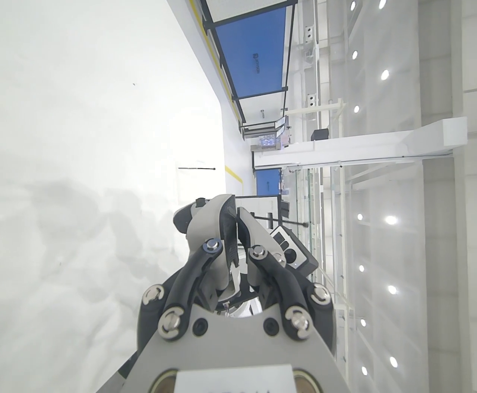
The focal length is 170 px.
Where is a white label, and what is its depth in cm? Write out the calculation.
Pixel: (264, 378)
Endpoints: (176, 378), (293, 378)
Apparent size = 293 - 176 = 117 px
Actual size ≈ 3.3 cm
Distance = focal length × actual size / apparent size = 170 × 3.3 / 117 = 4.8 cm
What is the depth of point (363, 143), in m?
2.927
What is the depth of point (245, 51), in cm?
213.7
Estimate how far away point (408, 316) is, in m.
2.767
